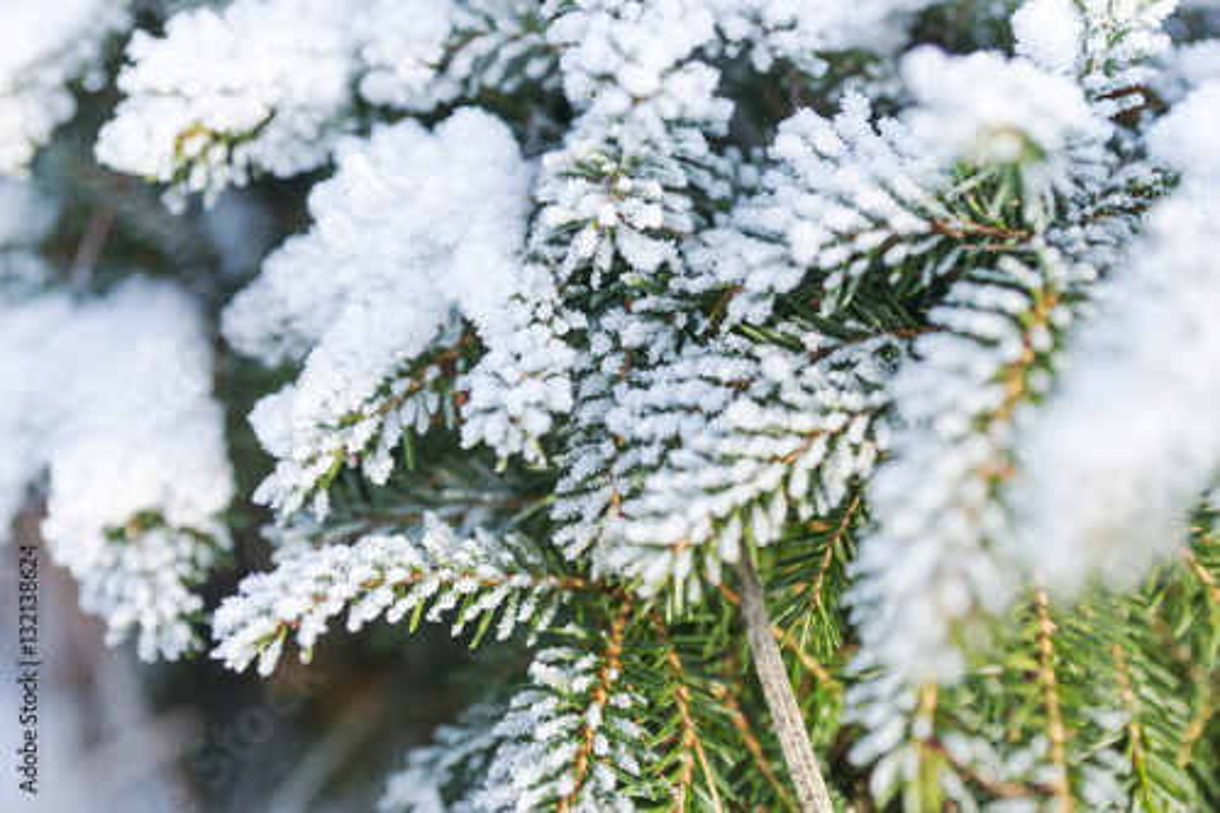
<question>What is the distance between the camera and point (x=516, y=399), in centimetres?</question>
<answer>The depth is 24.5 centimetres.</answer>
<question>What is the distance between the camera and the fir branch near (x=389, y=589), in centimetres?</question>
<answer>The depth is 25.9 centimetres.</answer>
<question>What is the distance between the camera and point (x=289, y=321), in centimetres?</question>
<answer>The depth is 32.6 centimetres.</answer>
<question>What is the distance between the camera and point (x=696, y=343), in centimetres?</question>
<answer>The depth is 27.1 centimetres.</answer>
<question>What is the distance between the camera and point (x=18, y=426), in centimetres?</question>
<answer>The depth is 35.8 centimetres.</answer>
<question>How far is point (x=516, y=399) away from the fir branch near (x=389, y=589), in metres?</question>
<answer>It comes to 0.058 metres.</answer>
